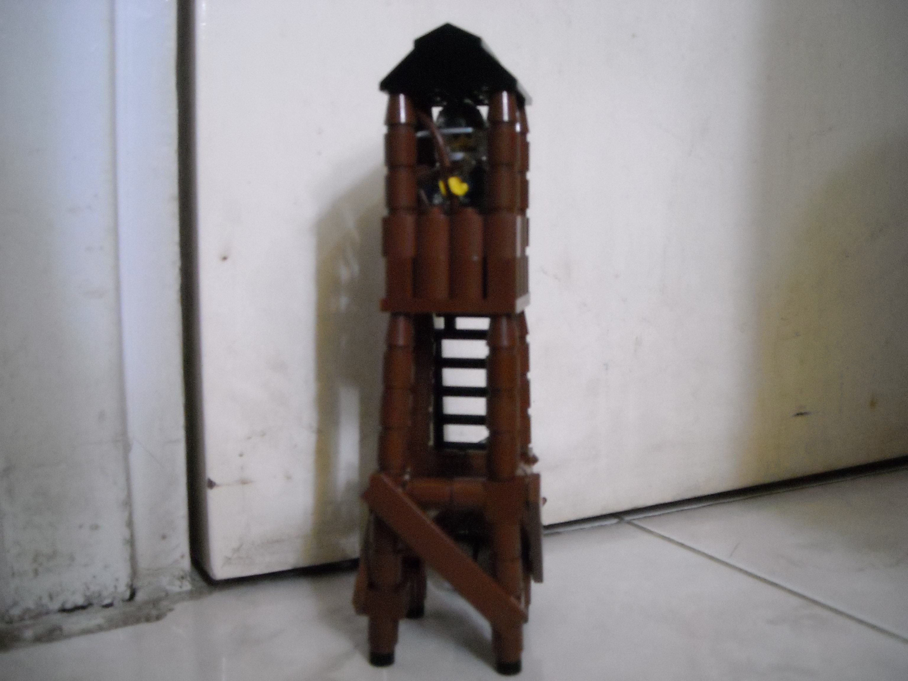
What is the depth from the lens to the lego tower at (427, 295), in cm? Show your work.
Opposite edges: (428, 32), (391, 663)
Actual span parallel to the image plane ≈ 15.9 cm
Span in pixels = sqrt((428 - 391)^2 + (663 - 32)^2) = 632 px
Focal length ≈ 920 px
Depth = focal length * actual span / span in pixels = 920 * 15.9 / 632 = 23.1 cm
